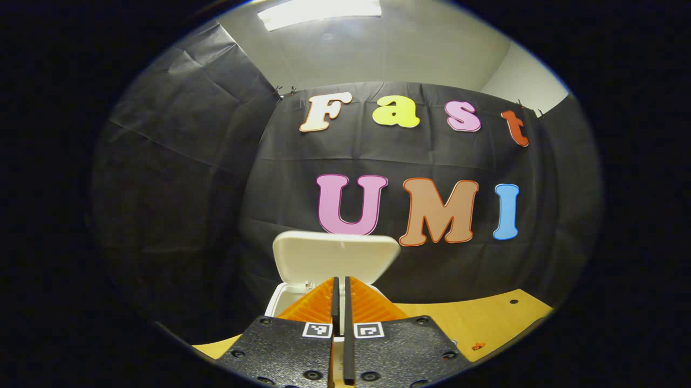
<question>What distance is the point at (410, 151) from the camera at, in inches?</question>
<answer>25.8 inches or so.</answer>
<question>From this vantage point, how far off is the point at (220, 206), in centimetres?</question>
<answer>The camera is 59.6 centimetres from the point at (220, 206).</answer>
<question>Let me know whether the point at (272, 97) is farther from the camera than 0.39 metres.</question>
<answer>yes</answer>
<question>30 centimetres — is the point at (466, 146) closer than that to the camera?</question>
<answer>no</answer>
